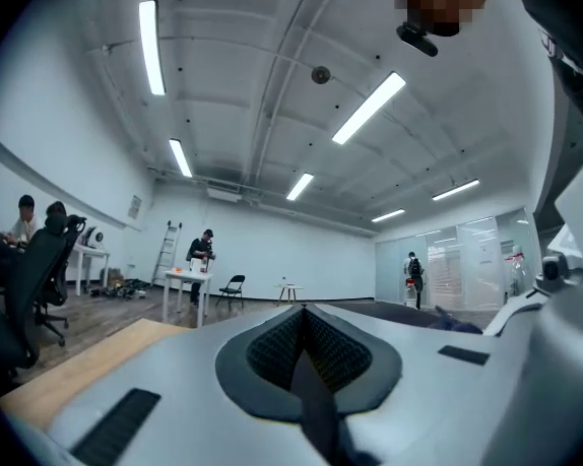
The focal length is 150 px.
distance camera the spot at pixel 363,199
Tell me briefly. It's roughly 522 cm from the lens.
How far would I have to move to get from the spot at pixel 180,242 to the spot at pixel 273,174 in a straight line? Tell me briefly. Estimated: 331 cm.
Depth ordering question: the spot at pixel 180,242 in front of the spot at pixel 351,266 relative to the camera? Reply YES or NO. YES
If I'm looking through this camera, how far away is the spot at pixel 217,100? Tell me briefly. 199 cm, roughly.
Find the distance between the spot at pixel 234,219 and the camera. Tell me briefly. Depth: 454 cm.
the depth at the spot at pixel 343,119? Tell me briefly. It's roughly 235 cm from the lens.
